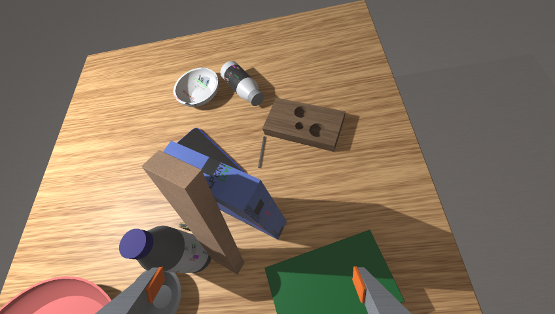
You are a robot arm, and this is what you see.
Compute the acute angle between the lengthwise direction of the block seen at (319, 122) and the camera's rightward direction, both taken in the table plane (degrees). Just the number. 21
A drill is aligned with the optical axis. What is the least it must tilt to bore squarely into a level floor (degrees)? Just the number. 27
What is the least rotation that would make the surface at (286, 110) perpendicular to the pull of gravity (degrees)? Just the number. 0
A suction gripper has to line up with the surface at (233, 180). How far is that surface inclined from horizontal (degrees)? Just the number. 0
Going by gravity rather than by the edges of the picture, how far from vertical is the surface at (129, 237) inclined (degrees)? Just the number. 90
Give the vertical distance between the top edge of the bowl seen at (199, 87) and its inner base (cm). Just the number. 3
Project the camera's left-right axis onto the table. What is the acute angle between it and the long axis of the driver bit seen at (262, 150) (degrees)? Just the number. 83
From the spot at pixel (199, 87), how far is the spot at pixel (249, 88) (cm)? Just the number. 13
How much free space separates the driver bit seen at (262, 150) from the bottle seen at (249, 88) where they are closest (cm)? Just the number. 7
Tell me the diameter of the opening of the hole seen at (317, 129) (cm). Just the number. 3
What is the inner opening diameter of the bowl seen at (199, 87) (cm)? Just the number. 9
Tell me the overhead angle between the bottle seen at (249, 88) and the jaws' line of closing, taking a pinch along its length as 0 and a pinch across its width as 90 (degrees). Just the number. 53
